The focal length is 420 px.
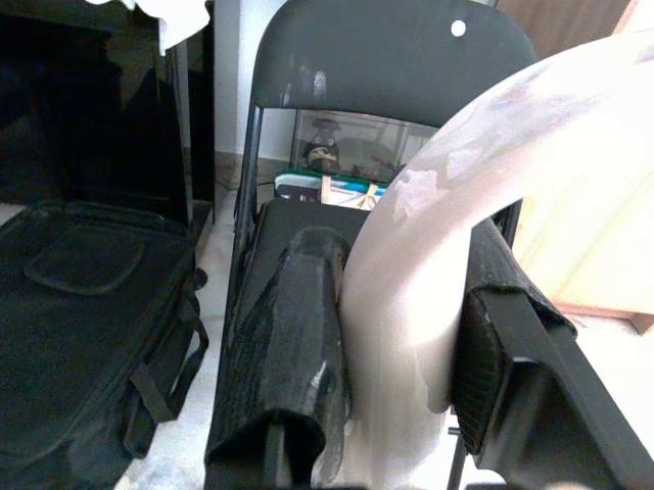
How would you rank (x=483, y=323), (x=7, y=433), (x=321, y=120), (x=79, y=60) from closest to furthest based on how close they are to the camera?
(x=483, y=323) → (x=7, y=433) → (x=79, y=60) → (x=321, y=120)

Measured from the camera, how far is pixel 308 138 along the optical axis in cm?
103.8

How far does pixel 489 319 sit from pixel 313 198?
3.250ft

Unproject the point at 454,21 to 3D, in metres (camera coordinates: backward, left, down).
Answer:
(-0.585, -0.183, -0.315)

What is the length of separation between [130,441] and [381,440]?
74.5 centimetres

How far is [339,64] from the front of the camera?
22.92 inches

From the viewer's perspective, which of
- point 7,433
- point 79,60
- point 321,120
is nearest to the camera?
point 7,433

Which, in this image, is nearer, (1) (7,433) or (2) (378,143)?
(1) (7,433)

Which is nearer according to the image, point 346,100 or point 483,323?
point 483,323

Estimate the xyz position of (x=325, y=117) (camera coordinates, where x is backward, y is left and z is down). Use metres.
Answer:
(-1.003, 0.005, -0.301)

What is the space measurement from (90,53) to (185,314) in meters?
0.56

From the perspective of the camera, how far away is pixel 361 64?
23.07 inches

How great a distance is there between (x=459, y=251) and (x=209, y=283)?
106.3 centimetres

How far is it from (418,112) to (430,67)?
0.07 metres

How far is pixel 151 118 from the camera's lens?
902 millimetres

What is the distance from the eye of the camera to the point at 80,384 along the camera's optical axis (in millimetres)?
576

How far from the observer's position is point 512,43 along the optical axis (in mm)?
596

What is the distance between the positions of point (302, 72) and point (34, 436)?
594 mm

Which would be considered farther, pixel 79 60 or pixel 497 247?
pixel 79 60

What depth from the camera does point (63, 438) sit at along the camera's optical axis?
1.712 feet

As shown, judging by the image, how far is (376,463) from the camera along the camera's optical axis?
7.5 centimetres

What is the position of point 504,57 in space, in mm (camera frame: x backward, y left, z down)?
(-599, -260, -270)

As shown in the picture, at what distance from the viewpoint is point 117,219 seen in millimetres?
870
